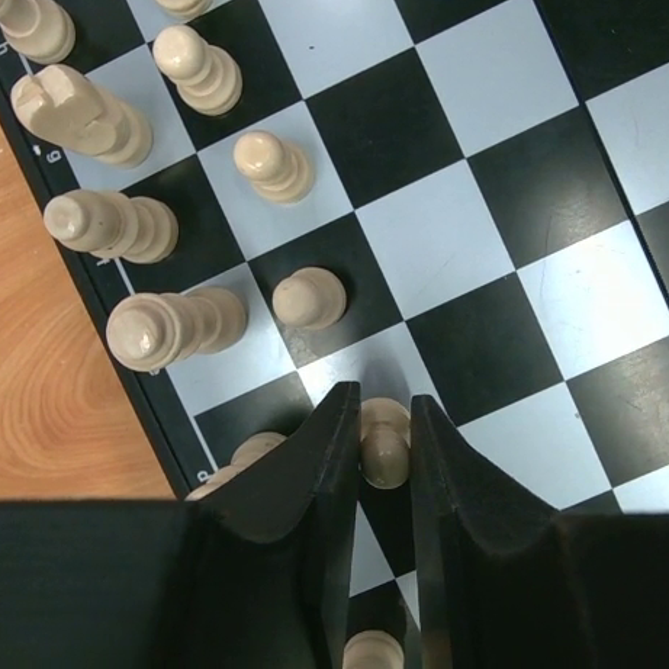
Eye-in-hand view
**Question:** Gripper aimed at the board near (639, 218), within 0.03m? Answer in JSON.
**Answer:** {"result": false}

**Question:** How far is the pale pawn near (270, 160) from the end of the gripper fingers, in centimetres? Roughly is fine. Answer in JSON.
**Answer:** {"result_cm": 6}

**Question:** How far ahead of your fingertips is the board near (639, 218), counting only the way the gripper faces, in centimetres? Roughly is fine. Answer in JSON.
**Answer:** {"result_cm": 4}

